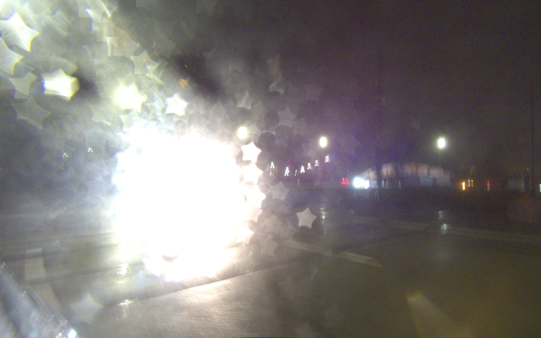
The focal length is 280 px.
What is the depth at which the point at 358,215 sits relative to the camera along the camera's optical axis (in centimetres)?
1100

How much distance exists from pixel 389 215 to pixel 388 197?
8344mm

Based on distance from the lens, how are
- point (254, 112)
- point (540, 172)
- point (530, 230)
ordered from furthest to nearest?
1. point (540, 172)
2. point (530, 230)
3. point (254, 112)

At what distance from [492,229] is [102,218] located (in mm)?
12607

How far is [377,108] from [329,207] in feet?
22.9

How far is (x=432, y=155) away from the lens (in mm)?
78934

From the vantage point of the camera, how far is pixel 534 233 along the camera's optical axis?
7358 millimetres

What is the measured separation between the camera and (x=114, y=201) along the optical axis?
57.7ft

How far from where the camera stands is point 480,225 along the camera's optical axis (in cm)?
836

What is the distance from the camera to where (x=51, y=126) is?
2512 cm

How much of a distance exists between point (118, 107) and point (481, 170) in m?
71.2

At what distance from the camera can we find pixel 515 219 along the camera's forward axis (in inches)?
381

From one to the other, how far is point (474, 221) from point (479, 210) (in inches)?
158

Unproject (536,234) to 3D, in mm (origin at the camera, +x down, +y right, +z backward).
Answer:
(1648, 6884, -7171)

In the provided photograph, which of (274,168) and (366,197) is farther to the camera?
(274,168)

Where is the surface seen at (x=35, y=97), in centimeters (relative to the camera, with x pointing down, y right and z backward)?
(-626, -2115, -2578)

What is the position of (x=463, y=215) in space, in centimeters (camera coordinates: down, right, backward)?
(175, 747, -1063)

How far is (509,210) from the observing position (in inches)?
468

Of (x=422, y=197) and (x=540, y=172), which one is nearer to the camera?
(x=422, y=197)

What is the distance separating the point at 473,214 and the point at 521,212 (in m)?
2.55

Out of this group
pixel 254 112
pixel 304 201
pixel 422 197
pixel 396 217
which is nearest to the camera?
pixel 254 112

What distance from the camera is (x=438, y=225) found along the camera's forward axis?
8493 millimetres

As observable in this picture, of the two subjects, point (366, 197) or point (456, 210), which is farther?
point (366, 197)
